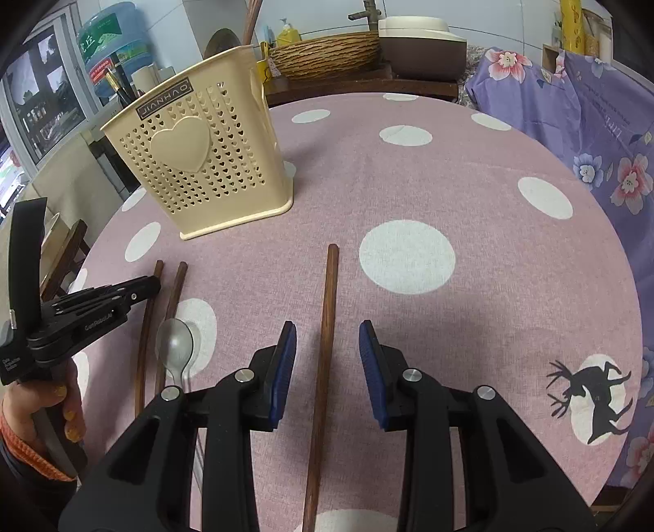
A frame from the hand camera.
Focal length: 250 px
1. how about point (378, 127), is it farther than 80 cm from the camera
No.
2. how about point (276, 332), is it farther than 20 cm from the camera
No.
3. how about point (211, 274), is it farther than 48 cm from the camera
No.
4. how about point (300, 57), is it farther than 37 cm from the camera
Yes.
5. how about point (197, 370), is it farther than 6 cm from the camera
Yes.
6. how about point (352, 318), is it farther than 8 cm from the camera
Yes.
